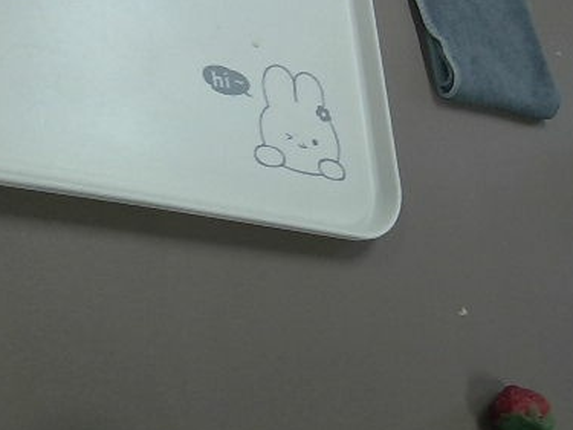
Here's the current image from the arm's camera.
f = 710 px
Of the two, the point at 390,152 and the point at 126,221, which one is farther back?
the point at 390,152
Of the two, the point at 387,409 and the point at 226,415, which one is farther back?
the point at 387,409
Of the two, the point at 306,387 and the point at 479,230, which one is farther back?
the point at 479,230
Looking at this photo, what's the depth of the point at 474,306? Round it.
0.42 m
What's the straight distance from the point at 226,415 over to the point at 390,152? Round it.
0.18 m
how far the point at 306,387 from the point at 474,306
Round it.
0.14 m
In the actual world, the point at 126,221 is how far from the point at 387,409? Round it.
0.16 m
